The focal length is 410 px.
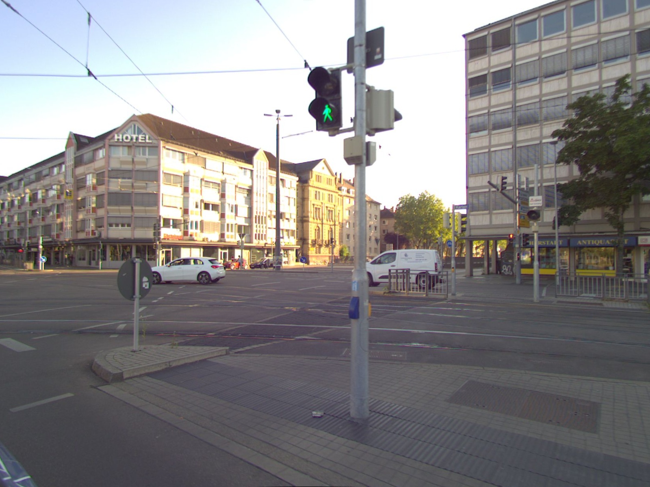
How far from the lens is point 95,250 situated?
5359 cm

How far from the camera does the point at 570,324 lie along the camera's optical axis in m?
9.58

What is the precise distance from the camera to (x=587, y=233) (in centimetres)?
2841

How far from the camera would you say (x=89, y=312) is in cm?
1040

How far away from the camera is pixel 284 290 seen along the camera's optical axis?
1848cm

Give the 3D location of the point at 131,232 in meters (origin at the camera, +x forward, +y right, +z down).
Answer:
(51.59, -25.14, -1.35)

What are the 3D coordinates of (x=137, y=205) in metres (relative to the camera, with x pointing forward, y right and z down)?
(51.72, -24.45, -4.79)

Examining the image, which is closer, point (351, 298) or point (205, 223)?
point (351, 298)

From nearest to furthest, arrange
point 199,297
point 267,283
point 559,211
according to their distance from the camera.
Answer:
point 199,297, point 267,283, point 559,211

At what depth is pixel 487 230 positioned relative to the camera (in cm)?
3250

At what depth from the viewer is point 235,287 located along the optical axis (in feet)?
65.7

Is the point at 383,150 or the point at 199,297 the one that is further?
the point at 199,297

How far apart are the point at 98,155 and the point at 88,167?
8.11 ft

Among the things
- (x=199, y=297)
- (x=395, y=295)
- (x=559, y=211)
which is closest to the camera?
(x=199, y=297)

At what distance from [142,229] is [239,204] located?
1685 cm

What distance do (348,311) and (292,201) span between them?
66642 millimetres

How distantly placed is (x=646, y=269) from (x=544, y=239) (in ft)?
19.4

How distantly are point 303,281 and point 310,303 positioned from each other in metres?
12.4

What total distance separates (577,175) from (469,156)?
7.67 metres

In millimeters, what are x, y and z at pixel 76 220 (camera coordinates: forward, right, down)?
(57443, -35999, -3199)

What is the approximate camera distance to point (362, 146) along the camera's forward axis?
11.5 ft

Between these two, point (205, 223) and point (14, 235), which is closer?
point (205, 223)

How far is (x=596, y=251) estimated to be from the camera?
3032 centimetres
